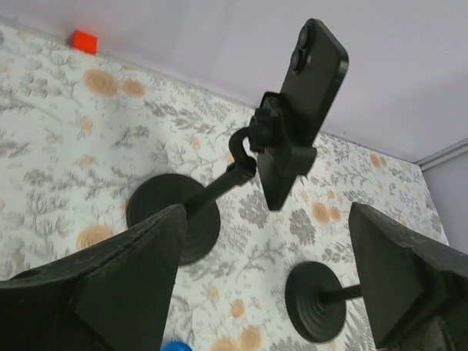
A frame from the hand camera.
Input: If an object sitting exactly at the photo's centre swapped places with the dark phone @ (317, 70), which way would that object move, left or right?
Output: Right.
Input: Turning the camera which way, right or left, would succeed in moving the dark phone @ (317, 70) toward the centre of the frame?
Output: Right.
